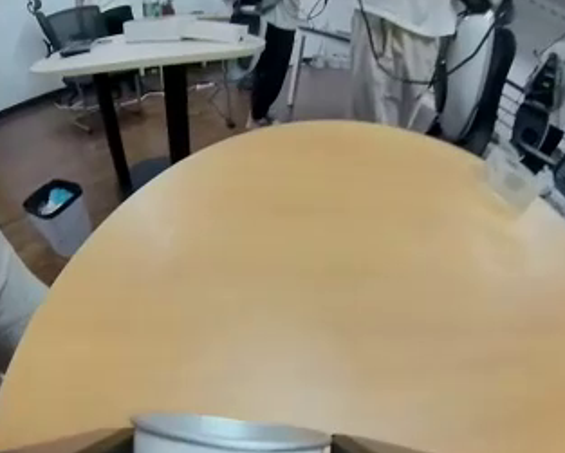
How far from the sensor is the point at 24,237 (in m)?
1.085

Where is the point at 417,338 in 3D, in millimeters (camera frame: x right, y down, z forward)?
(106, 79, 189)

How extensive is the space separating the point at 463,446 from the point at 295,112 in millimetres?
2761

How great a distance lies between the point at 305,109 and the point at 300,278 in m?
2.808

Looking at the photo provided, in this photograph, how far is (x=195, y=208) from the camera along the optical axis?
0.252 meters

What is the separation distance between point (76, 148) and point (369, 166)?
225.0 cm

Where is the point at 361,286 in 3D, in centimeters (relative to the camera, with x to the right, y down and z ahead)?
(6.5, 4.6, 21.7)

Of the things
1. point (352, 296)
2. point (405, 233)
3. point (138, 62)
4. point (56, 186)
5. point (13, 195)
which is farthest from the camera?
point (13, 195)

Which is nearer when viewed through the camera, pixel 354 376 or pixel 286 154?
pixel 354 376

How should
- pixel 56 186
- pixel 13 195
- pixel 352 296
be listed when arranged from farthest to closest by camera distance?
pixel 13 195 > pixel 56 186 > pixel 352 296

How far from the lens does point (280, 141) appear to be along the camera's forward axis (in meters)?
0.382

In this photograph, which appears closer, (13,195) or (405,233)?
(405,233)

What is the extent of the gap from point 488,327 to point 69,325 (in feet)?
1.129

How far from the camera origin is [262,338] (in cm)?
16.6

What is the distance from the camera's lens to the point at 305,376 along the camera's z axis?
15.2cm

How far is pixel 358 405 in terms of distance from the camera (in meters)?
0.143

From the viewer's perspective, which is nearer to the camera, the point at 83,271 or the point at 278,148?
the point at 83,271

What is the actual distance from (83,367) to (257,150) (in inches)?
11.95

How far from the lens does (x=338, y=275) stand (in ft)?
0.724

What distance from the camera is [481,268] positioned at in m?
0.272

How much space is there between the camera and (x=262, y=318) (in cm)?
17.8

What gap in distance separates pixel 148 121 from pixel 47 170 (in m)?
0.926

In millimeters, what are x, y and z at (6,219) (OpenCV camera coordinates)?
(-1606, -159, 1167)
